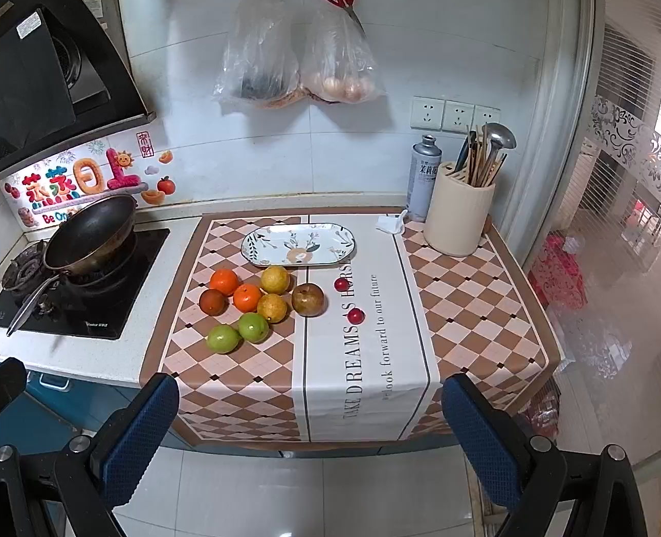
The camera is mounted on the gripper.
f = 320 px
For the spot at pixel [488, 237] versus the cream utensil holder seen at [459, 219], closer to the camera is the cream utensil holder seen at [459, 219].
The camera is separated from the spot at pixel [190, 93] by 26 inches.
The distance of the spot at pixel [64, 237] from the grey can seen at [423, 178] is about 40 inches.
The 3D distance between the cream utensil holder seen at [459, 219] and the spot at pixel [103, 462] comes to 30 inches.
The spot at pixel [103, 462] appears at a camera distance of 2 inches.
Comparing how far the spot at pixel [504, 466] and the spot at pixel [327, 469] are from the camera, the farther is the spot at pixel [327, 469].
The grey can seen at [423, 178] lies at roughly 31 inches from the camera.
